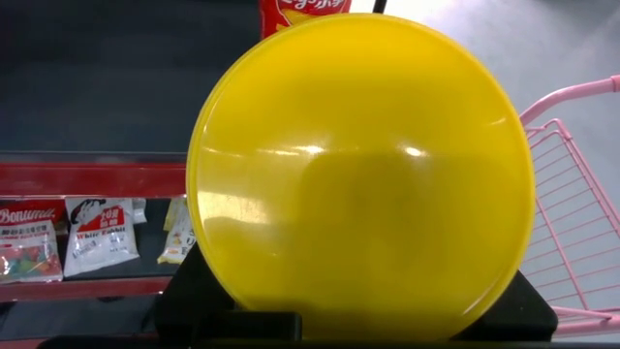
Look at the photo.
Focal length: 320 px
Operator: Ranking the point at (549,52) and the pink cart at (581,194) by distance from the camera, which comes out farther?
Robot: point at (549,52)
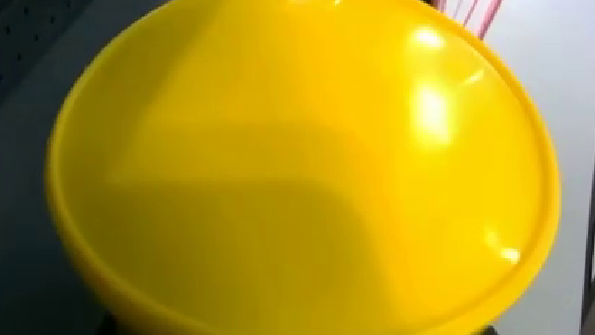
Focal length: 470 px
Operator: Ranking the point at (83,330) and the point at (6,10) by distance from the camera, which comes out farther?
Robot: point at (6,10)
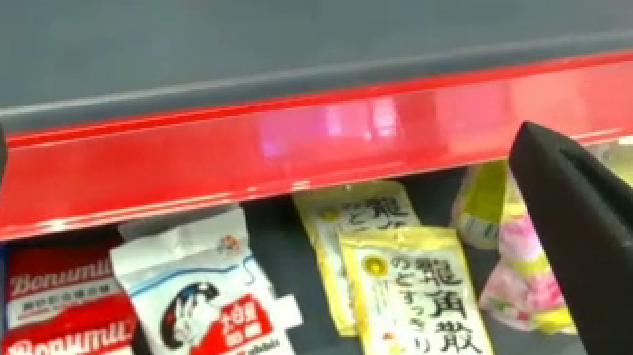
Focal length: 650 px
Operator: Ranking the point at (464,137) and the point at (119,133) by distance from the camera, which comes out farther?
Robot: point at (464,137)
